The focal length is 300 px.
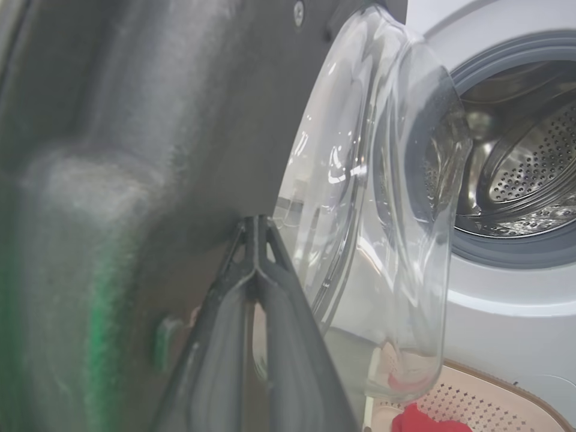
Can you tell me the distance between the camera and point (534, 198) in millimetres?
773

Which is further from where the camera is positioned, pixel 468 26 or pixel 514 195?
pixel 514 195

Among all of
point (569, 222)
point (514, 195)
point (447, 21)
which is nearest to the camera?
point (447, 21)

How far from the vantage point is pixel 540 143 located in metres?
0.731

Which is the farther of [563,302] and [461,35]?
[563,302]

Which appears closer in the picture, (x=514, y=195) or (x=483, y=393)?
(x=483, y=393)

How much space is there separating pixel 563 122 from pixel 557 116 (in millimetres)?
20

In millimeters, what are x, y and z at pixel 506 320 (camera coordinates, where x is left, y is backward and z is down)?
(-370, -526, 178)

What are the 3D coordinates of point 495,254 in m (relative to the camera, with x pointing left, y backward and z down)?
(-0.338, -0.506, 0.062)

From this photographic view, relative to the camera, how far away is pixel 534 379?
21.93 inches

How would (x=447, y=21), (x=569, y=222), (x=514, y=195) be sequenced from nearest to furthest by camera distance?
(x=447, y=21) → (x=569, y=222) → (x=514, y=195)

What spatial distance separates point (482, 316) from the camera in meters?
0.538

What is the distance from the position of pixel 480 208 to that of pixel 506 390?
0.488 m

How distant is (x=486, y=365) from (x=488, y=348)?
4.6 cm

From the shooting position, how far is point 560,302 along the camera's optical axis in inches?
19.61

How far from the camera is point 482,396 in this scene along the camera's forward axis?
52.8 centimetres

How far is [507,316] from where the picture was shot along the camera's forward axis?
522 millimetres

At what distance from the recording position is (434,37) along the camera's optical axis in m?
0.407

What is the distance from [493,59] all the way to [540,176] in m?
0.514

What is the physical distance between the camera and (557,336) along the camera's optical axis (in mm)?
507

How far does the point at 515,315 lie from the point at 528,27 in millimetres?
436

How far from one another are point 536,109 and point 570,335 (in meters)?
0.502

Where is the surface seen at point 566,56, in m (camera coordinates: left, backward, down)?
(-0.346, -0.369, -0.198)
